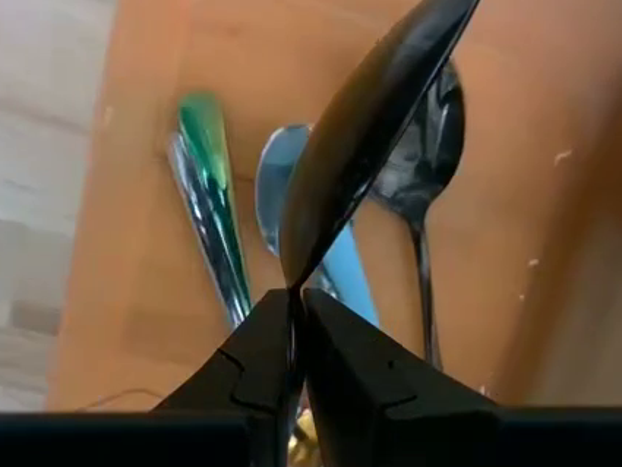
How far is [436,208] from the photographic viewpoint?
0.689 ft

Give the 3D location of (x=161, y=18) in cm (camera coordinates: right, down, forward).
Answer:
(-5.7, -8.2, 17.7)

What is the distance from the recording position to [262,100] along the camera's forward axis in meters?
0.19

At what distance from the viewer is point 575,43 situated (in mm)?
208

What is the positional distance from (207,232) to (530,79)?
0.15m

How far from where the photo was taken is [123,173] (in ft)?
0.60

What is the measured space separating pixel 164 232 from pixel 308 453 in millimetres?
110

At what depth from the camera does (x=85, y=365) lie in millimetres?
195

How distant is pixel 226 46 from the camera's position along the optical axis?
18.3 cm

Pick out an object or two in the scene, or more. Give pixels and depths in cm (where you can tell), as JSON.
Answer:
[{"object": "green-handled utensil", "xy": [205, 193], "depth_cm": 18.5}, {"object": "shiny metal spoon", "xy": [372, 120]}]

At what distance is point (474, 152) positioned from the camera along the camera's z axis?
20.8 cm

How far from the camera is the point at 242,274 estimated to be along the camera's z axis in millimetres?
194

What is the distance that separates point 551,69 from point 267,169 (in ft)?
0.41

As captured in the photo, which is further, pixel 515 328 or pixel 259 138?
pixel 515 328

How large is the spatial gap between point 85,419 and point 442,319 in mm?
201

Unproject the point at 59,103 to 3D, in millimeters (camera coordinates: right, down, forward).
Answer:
(-97, -50, 175)

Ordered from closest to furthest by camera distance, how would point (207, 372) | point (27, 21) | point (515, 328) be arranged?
1. point (207, 372)
2. point (27, 21)
3. point (515, 328)

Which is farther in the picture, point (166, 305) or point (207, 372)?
point (166, 305)
